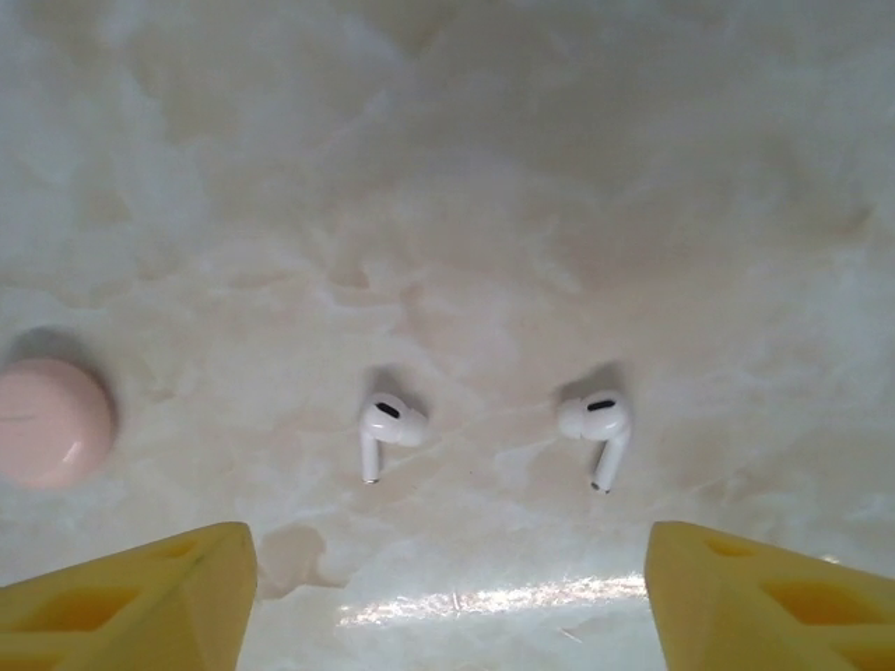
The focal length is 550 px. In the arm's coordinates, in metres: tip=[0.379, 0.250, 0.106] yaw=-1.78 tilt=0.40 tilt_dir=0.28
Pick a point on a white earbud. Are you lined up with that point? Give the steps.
White earbud: pixel (597, 415)
Spot straight below the gripper: (503, 420)
Error right in the picture ≈ 0.031 m
Error up in the picture ≈ 0.005 m
Picture right, in the arm's axes = (cos(yaw), sin(yaw)) = (cos(-1.78), sin(-1.78)) = (-0.208, -0.978)
Picture up, in the arm's axes = (-sin(yaw), cos(yaw)) = (0.978, -0.208)
Move = error right × picture right + error up × picture up = 0.031 × (-0.208, -0.978) + 0.005 × (0.978, -0.208) = (-0.002, -0.031) m
Target = tip + move = (0.379, 0.250) + (-0.002, -0.031) = (0.377, 0.219) m
Length of the move = √((-0.002)² + (-0.031)²) = 0.031 m
Lined up (within 0.02 m)? 0.031 ≥ 0.02, so no
